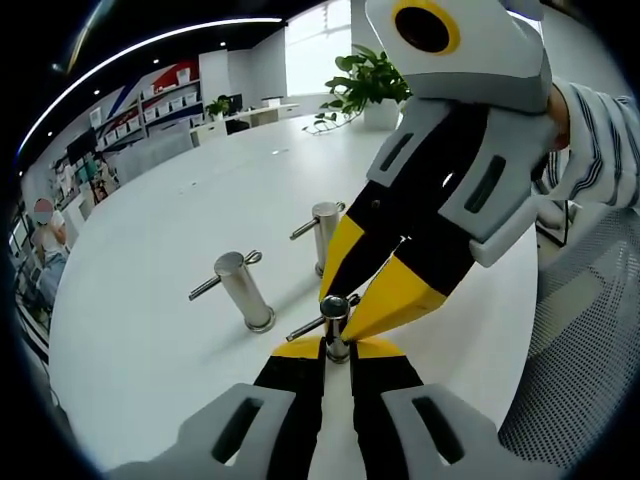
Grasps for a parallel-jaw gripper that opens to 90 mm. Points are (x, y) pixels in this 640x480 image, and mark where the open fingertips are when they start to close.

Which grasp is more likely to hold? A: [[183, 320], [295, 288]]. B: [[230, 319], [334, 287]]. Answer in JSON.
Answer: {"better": "A", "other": "finger_hits_object"}

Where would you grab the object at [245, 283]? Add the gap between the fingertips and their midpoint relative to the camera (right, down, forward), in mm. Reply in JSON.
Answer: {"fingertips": [[223, 288], [271, 300]], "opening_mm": 40, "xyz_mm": [-58, 34, 129]}

